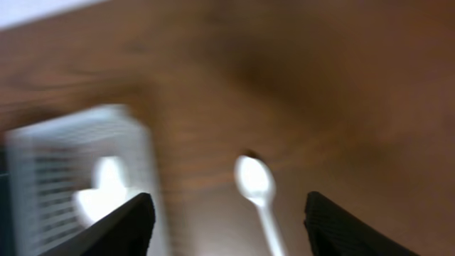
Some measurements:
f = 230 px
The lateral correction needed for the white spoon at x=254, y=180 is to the right.
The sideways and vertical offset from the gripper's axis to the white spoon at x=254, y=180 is 1.5in to the right and 5.1in down.
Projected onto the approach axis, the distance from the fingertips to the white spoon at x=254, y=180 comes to 7.4in.
